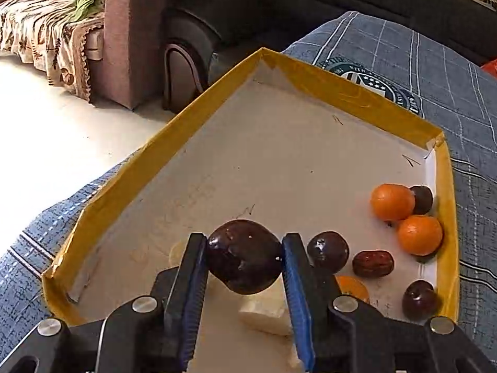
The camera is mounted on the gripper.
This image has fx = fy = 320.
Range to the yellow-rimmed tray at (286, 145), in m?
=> 0.291 meters or so.
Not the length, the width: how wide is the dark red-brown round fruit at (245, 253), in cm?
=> Something like 2.9 centimeters.
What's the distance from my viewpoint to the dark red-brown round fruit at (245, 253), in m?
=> I'd say 0.110 meters.
